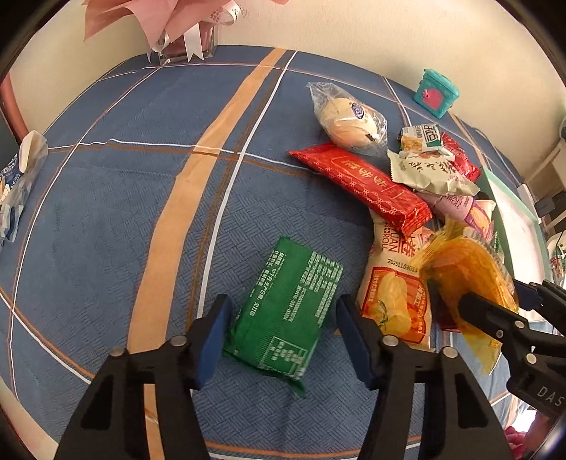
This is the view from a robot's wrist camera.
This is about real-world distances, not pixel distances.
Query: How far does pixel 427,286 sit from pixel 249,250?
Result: 0.120 m
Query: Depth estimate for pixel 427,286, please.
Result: 0.117 m
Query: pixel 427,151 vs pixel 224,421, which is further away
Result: pixel 427,151
